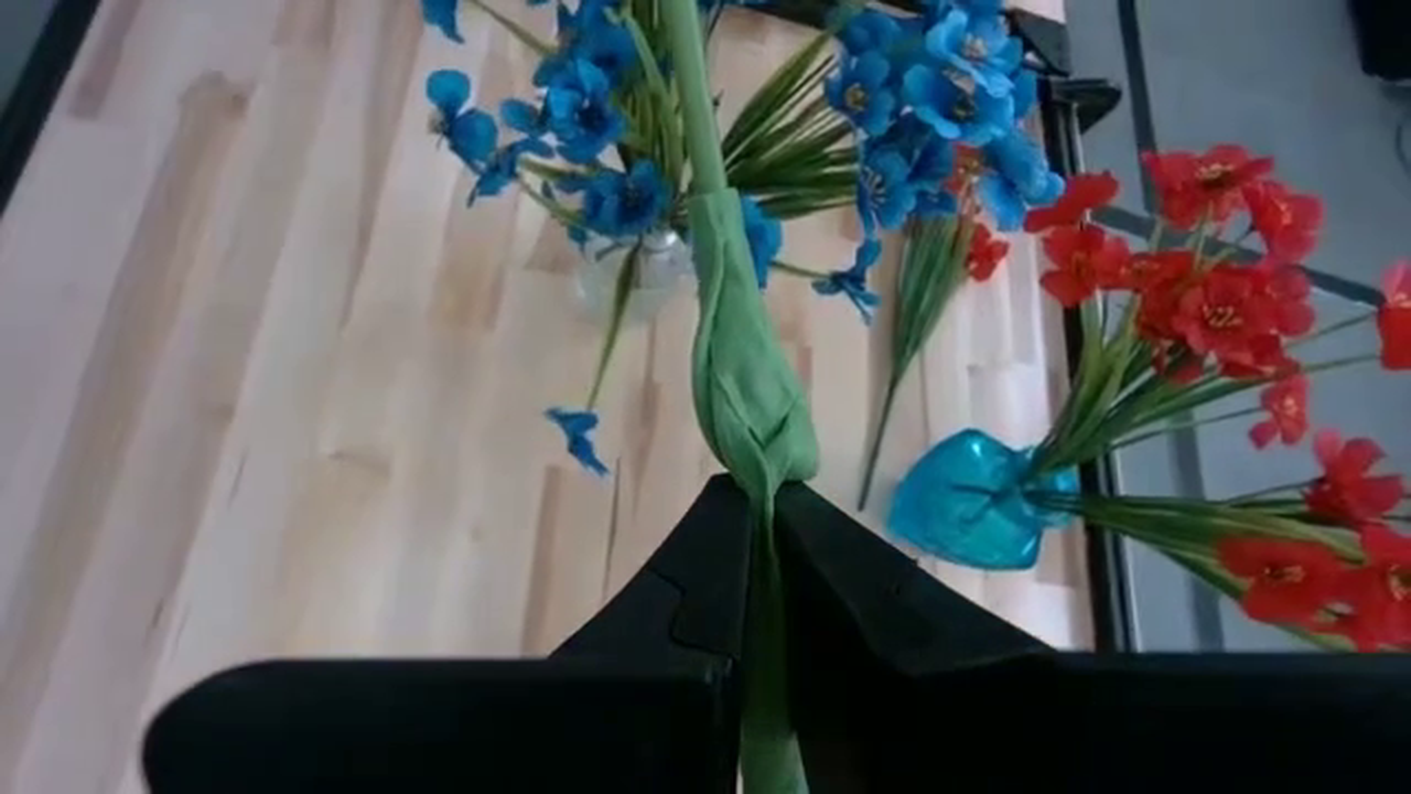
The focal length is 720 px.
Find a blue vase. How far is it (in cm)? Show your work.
Location: (966, 517)
Opposite edges: (960, 562), (1003, 444)
Apparent size = sqrt((1003 - 960)^2 + (562 - 444)^2) = 126 px
True size: about 7.9 cm
Distance from the camera = focal length * true size / apparent size = 720 * 7.9 / 126 = 45.1 cm
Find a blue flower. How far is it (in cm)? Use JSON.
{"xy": [860, 95], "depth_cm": 25.6}
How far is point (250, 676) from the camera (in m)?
0.035
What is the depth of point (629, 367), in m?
0.481
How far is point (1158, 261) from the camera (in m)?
0.273
